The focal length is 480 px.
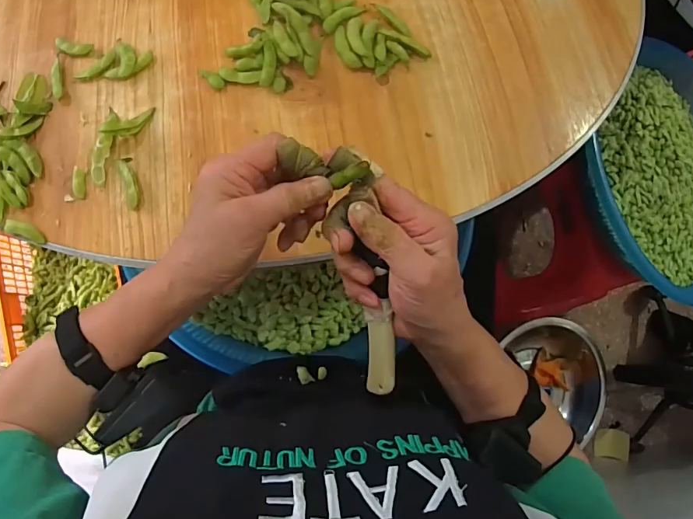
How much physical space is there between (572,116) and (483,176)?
134 mm

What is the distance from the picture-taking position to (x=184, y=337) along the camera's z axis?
1.645ft

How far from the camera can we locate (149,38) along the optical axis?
402 mm

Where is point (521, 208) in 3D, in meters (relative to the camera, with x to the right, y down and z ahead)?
(0.492, -0.139, 1.262)

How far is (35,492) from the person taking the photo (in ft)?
0.69

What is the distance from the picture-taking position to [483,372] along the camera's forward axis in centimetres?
33.1

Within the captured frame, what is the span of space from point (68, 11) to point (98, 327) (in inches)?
14.09

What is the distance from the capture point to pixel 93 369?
0.29 metres

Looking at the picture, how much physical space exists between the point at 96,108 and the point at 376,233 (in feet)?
0.97

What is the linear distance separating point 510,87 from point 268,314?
0.38m

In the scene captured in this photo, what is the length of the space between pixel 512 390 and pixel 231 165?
259mm

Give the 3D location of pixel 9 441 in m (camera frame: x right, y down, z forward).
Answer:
(-0.223, 0.126, 0.248)

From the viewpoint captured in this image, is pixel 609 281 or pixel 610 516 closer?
pixel 610 516

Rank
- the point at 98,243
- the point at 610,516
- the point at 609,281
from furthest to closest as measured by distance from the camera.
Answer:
the point at 609,281, the point at 98,243, the point at 610,516

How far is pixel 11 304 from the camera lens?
87.6cm

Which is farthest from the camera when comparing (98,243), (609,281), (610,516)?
(609,281)

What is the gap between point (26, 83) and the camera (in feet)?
1.21

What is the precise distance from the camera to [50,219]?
37.1 cm

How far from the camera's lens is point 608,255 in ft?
2.27

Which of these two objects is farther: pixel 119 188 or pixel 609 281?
pixel 609 281

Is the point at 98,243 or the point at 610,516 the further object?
the point at 98,243

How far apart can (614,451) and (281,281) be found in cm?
110.9

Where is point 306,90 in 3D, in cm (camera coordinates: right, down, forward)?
(-3.2, -15.2, 41.1)
